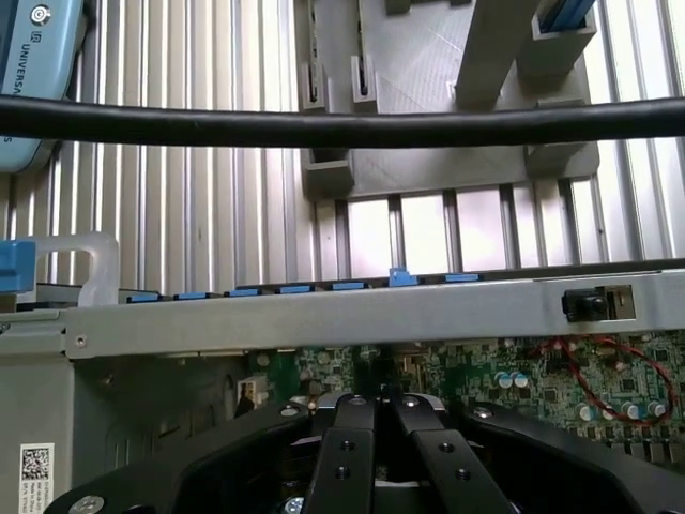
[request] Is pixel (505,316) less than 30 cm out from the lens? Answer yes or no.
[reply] Yes.
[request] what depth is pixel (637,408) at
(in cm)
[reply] 24.3 cm.
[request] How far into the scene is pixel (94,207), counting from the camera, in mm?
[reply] 339 mm.
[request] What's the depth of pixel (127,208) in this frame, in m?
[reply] 0.335 m.
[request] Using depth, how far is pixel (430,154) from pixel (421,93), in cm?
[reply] 4.6 cm.
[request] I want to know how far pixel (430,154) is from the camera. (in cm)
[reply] 30.3 cm.
